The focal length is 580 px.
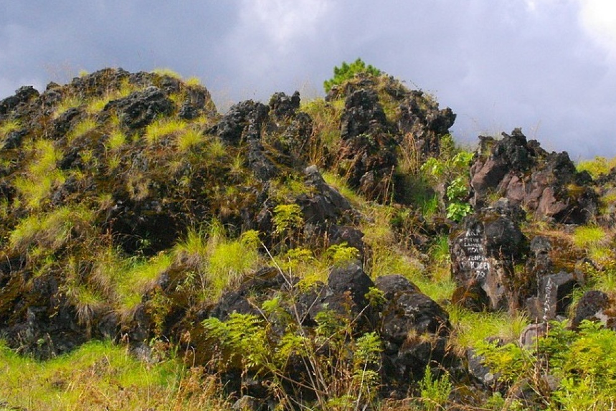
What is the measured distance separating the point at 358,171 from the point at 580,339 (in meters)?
8.64

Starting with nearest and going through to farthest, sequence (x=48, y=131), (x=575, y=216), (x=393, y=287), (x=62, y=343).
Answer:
(x=393, y=287), (x=62, y=343), (x=575, y=216), (x=48, y=131)

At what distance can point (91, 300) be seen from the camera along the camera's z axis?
922 cm

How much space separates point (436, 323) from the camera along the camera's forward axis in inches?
274

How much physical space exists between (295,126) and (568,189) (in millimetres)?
5949

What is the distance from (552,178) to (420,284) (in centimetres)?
381

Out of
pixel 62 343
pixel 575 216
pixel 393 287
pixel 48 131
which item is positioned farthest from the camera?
pixel 48 131

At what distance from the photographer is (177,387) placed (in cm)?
725

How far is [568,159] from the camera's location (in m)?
11.2

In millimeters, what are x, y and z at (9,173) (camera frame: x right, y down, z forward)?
(-6591, -714, 12555)

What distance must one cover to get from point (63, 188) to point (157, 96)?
3.12 m

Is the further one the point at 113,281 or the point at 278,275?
the point at 113,281

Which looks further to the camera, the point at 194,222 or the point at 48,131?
the point at 48,131

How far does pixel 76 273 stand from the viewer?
9556mm

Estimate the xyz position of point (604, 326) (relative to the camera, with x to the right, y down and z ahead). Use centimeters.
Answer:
(342, 139, 674)

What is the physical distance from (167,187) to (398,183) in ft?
17.5

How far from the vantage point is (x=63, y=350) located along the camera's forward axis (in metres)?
8.89

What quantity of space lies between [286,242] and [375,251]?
4.91 feet

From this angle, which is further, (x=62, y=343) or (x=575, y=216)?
(x=575, y=216)

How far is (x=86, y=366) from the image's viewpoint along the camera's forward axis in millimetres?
7962

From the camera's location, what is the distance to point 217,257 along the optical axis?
8824mm

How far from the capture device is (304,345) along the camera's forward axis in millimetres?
4992

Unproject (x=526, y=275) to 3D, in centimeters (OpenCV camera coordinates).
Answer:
(308, 98, 820)
